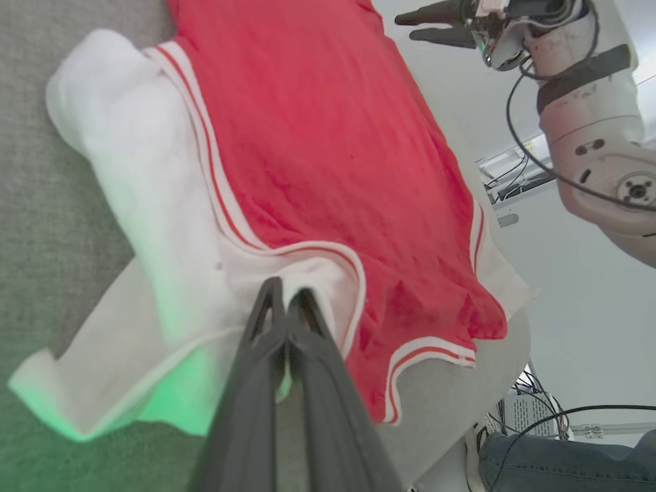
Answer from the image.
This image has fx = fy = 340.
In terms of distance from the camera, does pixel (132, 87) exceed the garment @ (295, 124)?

Nope.

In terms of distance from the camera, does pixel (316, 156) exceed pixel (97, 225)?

Yep.

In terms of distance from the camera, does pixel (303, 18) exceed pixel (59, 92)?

Yep.

